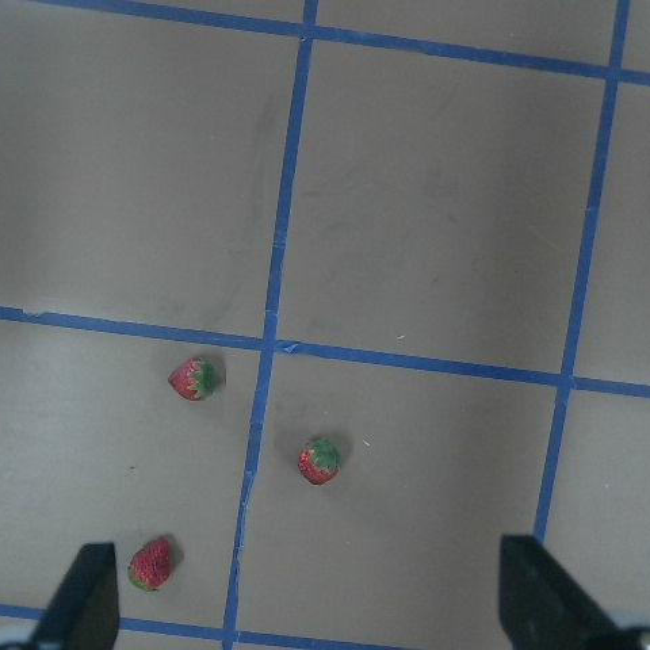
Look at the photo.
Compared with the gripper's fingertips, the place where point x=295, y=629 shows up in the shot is lower.
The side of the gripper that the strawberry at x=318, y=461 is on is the right.
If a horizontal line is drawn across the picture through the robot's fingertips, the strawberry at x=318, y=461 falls above it.
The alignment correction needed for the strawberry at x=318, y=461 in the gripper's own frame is 0.031 m to the right and 0.073 m down.
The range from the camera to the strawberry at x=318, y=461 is 0.466 m.
